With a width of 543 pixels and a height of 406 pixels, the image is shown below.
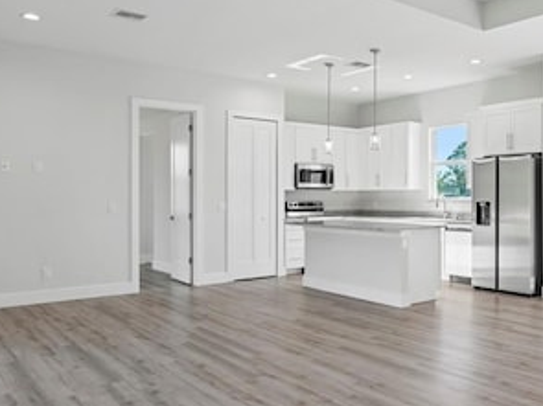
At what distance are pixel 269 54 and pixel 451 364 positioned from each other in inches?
167

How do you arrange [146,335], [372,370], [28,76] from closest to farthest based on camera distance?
1. [372,370]
2. [146,335]
3. [28,76]

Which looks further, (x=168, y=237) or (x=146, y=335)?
(x=168, y=237)

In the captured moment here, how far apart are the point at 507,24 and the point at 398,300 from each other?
3008mm

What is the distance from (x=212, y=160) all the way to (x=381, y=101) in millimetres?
3299

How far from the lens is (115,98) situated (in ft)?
24.1

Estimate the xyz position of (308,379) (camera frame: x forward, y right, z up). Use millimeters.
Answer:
(3764, 257, -1147)

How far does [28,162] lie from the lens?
6868 mm

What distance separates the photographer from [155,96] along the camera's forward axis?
761 cm

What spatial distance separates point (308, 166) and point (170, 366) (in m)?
5.18

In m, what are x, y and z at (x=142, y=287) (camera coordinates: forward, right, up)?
(7.92, -1.60, -1.09)

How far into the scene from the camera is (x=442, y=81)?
7873 millimetres

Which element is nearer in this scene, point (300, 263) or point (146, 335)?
point (146, 335)

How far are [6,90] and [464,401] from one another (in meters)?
5.77

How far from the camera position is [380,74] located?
7.53m

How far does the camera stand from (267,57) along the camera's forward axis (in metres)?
6.92

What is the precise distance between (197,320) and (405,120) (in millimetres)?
5050

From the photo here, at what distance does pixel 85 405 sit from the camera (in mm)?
3545

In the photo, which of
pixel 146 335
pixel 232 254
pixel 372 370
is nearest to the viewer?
pixel 372 370

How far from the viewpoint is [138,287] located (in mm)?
7616

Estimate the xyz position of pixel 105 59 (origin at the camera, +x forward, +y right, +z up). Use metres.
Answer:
(7.27, -1.89, 1.71)

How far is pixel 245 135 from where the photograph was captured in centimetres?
834

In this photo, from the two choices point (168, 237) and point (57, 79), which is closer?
point (57, 79)
